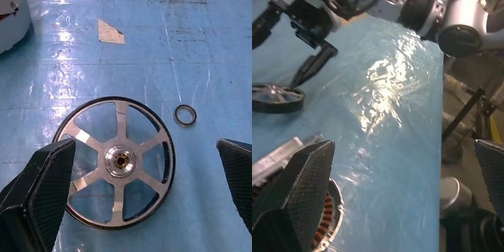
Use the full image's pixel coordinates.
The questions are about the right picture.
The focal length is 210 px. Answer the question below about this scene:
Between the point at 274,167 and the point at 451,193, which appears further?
the point at 451,193

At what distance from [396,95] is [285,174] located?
385mm

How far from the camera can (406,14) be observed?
0.29 meters

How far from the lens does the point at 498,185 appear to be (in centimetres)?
8.1

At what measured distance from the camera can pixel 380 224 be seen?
9.00 inches

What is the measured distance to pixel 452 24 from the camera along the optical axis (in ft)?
0.91

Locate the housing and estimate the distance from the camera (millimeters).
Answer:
[271, 106], 252 millimeters

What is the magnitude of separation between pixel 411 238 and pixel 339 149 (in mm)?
142

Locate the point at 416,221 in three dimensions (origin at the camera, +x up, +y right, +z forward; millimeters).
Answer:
(-116, 47, 248)

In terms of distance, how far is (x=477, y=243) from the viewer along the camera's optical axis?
0.922 feet

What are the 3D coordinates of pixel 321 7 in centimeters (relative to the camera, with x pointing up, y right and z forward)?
(15.6, -7.4, 27.0)

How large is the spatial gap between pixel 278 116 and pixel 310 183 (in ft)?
0.81

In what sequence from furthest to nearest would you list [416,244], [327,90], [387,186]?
[327,90]
[387,186]
[416,244]

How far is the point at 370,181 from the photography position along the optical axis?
266 millimetres

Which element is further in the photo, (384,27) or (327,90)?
(384,27)

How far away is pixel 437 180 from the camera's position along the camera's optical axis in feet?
1.02

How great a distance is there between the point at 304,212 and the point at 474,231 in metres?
0.31

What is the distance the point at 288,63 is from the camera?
388 millimetres
